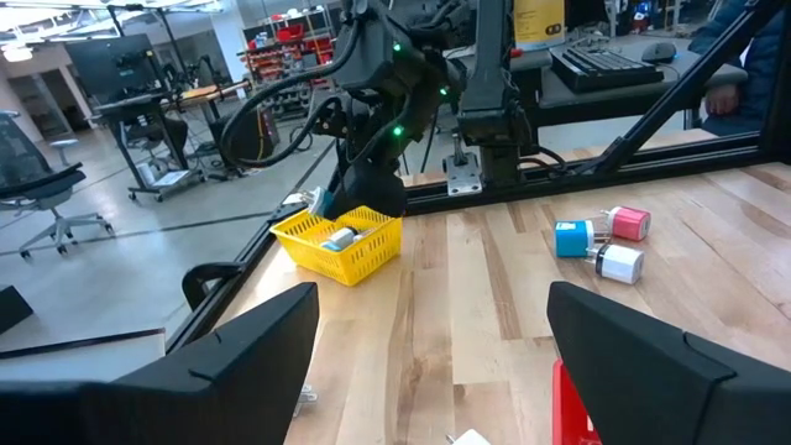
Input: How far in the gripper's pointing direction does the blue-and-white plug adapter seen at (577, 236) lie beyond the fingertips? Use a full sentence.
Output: Along the tool axis, the blue-and-white plug adapter seen at (577, 236) sits beyond the tool tip by 0.289 meters.
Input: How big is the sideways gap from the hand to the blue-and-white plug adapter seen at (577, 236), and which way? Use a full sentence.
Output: Compared with the fingertips, the blue-and-white plug adapter seen at (577, 236) sits off to the side by 0.174 meters right.
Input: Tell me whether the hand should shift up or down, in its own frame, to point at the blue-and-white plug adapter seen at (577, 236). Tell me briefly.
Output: Go down.
